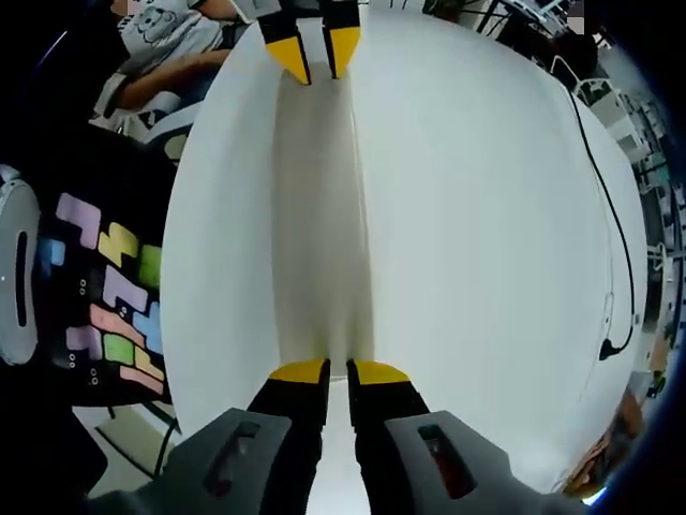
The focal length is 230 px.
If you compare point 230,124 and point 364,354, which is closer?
point 364,354

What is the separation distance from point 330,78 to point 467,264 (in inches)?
7.09

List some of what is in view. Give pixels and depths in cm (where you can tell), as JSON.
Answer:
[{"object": "printed shirt", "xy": [161, 38]}, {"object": "table", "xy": [482, 236], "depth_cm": 15.2}, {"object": "case", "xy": [322, 215], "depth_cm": 13.3}]

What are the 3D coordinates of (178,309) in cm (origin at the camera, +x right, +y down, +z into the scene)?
(-13.2, 4.2, 14.7)

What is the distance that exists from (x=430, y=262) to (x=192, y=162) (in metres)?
0.214

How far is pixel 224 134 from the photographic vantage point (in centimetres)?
15.9

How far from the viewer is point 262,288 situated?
0.149 metres

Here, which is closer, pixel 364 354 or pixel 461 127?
pixel 364 354

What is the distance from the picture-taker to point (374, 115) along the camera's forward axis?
0.523 feet

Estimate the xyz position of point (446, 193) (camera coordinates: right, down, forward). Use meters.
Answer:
(0.081, -0.049, 0.155)

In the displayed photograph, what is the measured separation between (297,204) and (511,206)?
180 mm

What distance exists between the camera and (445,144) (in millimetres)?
158

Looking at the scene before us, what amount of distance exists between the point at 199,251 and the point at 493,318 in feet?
0.782

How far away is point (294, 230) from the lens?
0.437ft

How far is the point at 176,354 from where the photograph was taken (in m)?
0.144

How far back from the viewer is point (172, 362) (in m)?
0.144

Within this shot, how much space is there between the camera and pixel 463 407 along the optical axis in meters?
0.141
